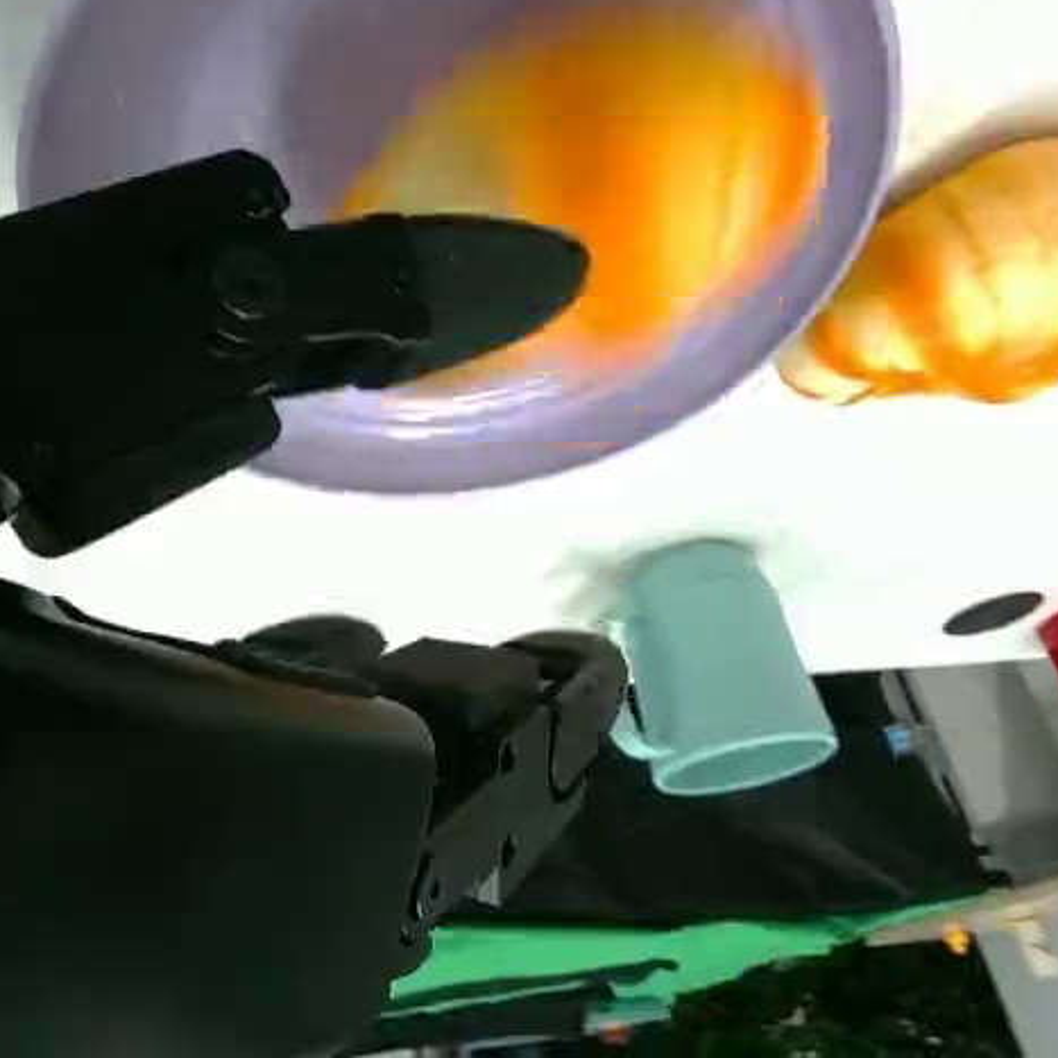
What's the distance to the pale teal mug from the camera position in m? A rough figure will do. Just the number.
0.36

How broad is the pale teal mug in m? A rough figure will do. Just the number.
0.07

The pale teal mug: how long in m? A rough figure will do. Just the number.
0.11

